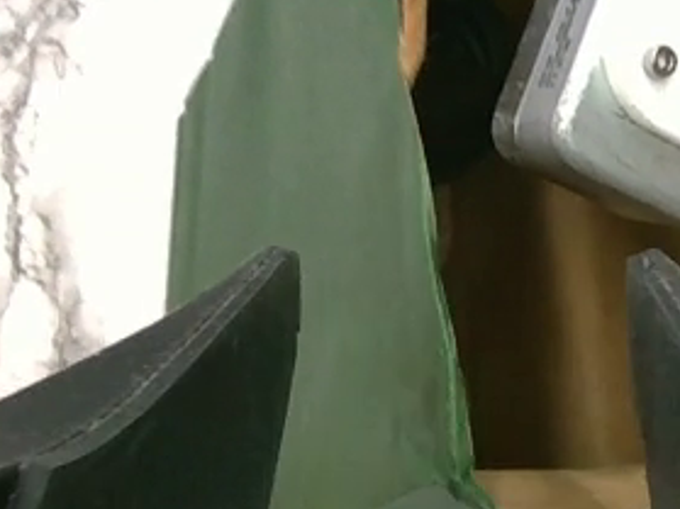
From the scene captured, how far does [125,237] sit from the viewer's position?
1.607ft

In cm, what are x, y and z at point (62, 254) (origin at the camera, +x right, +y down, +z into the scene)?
(-13.2, -0.1, 49.1)

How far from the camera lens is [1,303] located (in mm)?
486

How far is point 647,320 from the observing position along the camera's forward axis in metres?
0.12

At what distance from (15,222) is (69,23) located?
0.395ft

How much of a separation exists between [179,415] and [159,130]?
0.43m

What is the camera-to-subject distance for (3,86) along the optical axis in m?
0.54

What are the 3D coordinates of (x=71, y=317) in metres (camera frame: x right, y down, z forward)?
(-0.123, 0.028, 0.478)

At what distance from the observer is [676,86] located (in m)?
0.15

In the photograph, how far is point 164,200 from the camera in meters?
0.49

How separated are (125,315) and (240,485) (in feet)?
1.20

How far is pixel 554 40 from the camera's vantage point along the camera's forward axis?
16.0cm

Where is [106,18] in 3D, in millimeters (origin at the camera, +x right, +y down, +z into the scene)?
(-128, -132, 545)

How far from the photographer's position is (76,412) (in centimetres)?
9.1

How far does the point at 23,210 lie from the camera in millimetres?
505
